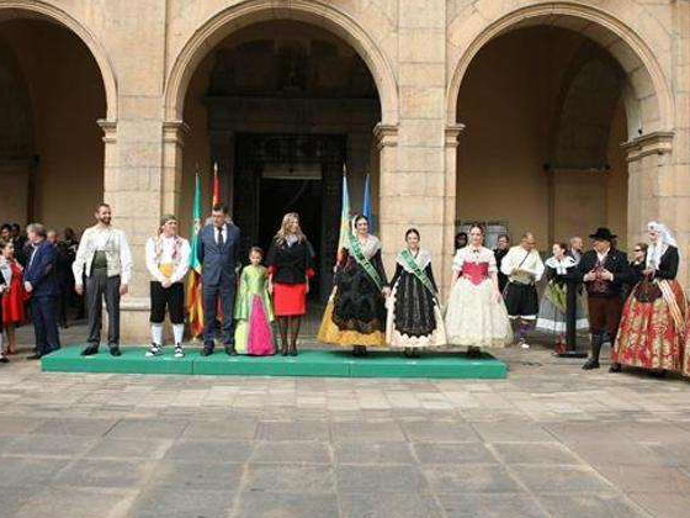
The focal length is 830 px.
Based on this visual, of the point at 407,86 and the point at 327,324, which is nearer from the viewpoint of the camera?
the point at 327,324

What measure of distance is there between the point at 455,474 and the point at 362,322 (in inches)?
165

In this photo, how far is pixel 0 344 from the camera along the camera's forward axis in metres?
9.79

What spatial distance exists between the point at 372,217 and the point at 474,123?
2.72 meters

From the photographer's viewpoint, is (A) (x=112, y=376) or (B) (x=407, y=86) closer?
(A) (x=112, y=376)

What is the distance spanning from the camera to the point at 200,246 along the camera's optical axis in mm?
9708

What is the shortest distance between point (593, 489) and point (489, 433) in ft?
4.69

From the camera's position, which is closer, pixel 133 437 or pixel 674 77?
pixel 133 437

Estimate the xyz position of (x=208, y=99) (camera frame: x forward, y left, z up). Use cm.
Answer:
(1541, 255, 298)

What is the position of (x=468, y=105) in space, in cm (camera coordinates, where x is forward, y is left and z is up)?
(1619, -238, 296)

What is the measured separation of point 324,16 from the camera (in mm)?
11146

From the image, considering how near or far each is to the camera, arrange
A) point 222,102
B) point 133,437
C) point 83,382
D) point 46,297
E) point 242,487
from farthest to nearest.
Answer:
1. point 222,102
2. point 46,297
3. point 83,382
4. point 133,437
5. point 242,487

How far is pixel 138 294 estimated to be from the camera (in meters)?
10.9

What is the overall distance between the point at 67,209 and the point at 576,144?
9.71 meters

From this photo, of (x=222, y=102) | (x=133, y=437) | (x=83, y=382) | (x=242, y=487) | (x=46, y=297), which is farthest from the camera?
(x=222, y=102)

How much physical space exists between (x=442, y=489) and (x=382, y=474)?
1.42 feet

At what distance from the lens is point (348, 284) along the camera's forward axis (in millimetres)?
9292

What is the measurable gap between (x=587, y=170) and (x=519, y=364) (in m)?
6.61

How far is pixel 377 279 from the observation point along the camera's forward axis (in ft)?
30.5

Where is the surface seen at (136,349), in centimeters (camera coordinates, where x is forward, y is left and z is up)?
(1003, 254, -110)

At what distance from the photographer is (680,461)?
5632mm

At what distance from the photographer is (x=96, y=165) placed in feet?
51.8

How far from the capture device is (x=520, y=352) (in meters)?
11.6
